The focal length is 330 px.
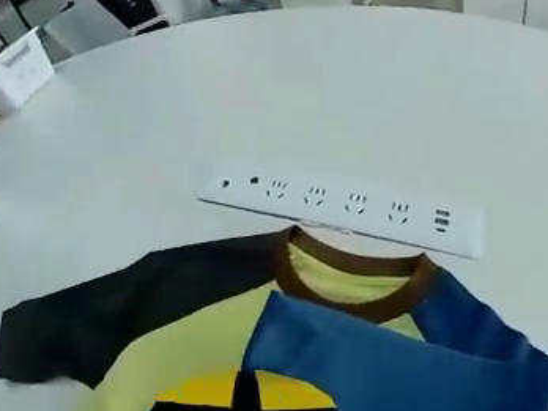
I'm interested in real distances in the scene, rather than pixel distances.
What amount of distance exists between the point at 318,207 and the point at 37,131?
77.3 centimetres

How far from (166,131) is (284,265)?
0.313 meters

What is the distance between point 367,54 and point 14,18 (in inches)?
286.80

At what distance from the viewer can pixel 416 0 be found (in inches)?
98.69

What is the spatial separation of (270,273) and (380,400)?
0.559ft

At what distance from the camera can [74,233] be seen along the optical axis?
38.6 centimetres

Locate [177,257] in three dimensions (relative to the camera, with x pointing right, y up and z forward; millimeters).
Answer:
(-95, -51, 313)

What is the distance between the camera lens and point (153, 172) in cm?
42.5

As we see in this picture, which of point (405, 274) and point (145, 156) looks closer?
point (405, 274)

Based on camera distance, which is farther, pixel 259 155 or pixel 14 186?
pixel 14 186

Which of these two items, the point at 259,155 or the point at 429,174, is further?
the point at 259,155

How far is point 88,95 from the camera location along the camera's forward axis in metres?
0.712

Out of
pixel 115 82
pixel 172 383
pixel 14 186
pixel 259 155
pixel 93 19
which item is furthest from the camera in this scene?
pixel 93 19

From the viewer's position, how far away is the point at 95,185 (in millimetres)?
444

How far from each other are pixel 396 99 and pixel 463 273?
252mm

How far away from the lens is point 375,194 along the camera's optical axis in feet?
1.037

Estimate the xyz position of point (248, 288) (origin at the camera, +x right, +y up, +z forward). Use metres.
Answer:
(-0.022, -0.072, 0.279)

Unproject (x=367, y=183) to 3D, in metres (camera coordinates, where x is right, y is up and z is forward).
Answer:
(0.095, 0.022, 0.327)

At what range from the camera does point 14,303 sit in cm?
33.0

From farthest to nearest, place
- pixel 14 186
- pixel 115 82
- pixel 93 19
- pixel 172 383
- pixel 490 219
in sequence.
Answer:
1. pixel 93 19
2. pixel 115 82
3. pixel 14 186
4. pixel 490 219
5. pixel 172 383

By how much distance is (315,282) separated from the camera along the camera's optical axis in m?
0.266

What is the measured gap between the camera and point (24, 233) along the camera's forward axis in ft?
1.378

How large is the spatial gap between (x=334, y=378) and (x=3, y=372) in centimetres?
37.3
